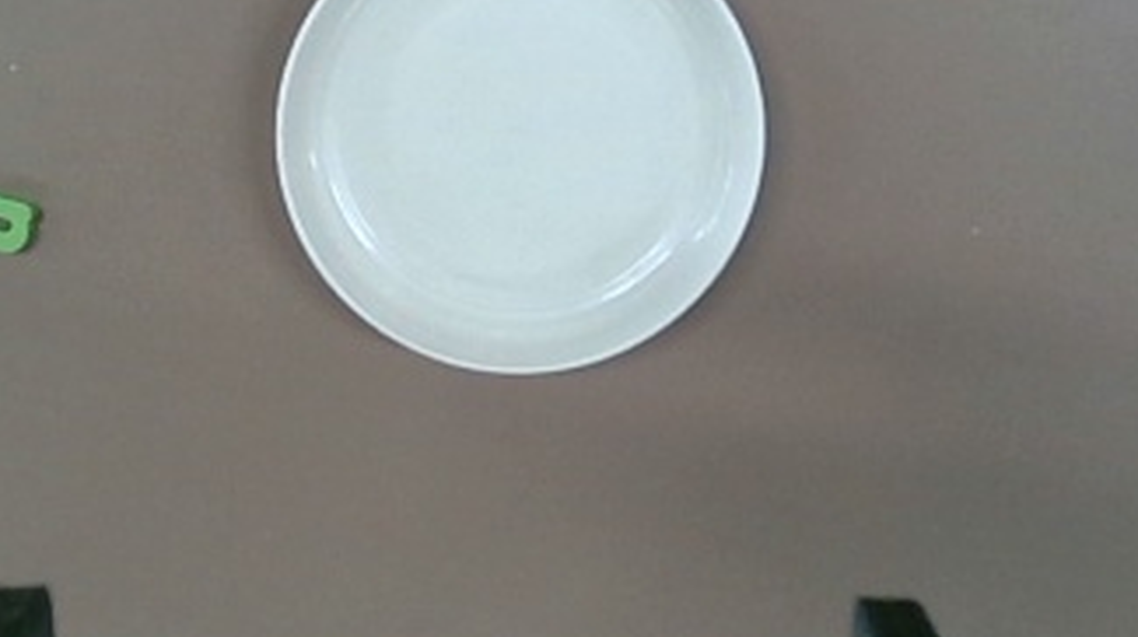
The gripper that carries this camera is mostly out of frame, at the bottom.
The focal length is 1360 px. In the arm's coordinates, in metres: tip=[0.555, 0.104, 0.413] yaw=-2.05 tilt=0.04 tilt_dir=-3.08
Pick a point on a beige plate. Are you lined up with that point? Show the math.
Beige plate: pixel (519, 134)
Spot straight below the gripper: (497, 128)
Error right in the image ≈ 0.009 m
Error up in the image ≈ -0.003 m
Image right, in the arm's axes = (cos(yaw), sin(yaw)) = (cos(-2.05), sin(-2.05)) = (-0.461, -0.887)
Image up, in the arm's axes = (-sin(yaw), cos(yaw)) = (0.887, -0.461)
Move = error right * image right + error up * image up = 0.009 * (-0.461, -0.887) + (-0.003) * (0.887, -0.461) = (-0.007, -0.007) m
Target = tip + move = (0.555, 0.104) + (-0.007, -0.007) = (0.548, 0.097) m
Length of the move = sqrt((-0.007)^2 + (-0.007)^2) = 0.010 m
Lined up (within 0.02 m)? 0.010 < 0.02, so yes
